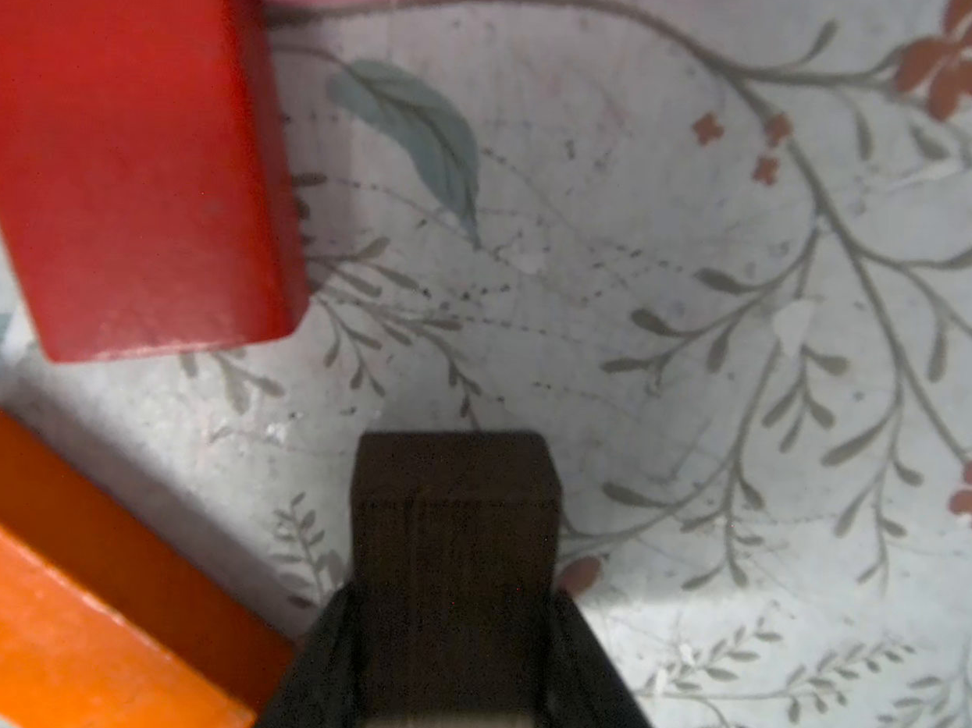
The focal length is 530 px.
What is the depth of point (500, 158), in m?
0.071
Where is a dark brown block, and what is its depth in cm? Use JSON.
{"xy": [456, 498], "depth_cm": 7.0}
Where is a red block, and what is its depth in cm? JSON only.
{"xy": [97, 26], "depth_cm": 5.1}
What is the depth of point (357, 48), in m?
0.065
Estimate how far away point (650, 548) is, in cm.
9.7
